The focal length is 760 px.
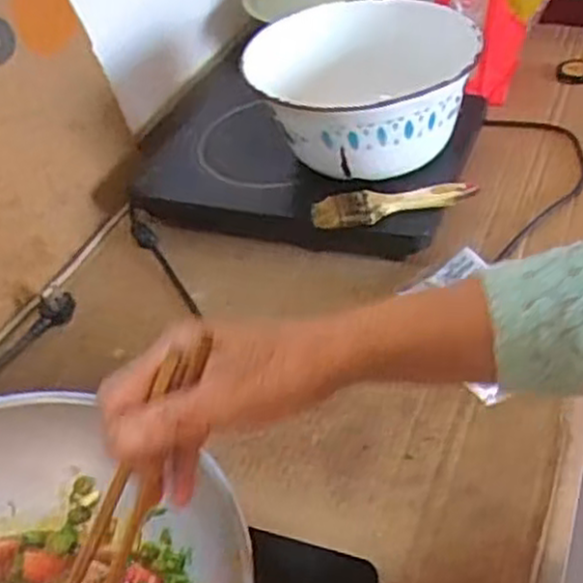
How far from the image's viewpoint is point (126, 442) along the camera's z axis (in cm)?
36.0

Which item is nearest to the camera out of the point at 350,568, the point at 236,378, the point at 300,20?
the point at 236,378

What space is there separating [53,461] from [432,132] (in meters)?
0.472

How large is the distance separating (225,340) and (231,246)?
51.4 centimetres

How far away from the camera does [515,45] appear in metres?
1.026

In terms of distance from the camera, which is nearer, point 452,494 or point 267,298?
point 452,494

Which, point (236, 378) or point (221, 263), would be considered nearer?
point (236, 378)

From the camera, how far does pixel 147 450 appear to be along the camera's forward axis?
36.3 centimetres

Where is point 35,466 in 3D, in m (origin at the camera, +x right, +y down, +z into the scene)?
(-0.173, 0.120, 0.547)

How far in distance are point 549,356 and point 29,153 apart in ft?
2.021

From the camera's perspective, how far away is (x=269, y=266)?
839 millimetres

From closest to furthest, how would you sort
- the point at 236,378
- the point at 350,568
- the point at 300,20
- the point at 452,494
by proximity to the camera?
1. the point at 236,378
2. the point at 350,568
3. the point at 452,494
4. the point at 300,20

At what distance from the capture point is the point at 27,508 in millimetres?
559

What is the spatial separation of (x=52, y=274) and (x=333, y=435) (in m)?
0.399

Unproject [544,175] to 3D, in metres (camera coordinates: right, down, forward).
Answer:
(0.292, -0.134, 0.847)

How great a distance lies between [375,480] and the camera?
24.02 inches

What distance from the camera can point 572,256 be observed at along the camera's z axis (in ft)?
1.309

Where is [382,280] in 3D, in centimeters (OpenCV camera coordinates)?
(9.6, -1.2, 78.9)

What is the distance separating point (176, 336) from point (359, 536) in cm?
28.0

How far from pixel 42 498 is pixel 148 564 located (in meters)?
0.098

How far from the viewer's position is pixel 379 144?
756mm

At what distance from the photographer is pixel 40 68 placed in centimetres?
83.1

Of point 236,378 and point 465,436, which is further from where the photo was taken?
point 465,436
